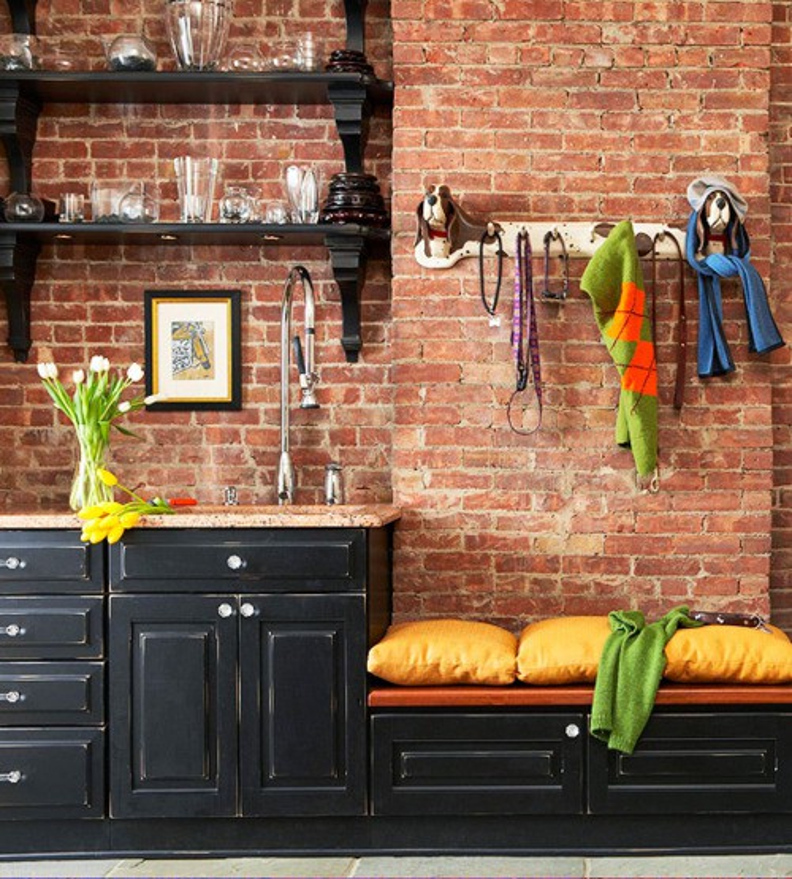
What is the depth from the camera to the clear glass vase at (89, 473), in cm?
348.8
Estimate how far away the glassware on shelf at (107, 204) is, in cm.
379.9
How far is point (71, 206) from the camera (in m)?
3.82
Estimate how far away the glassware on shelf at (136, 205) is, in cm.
377.7
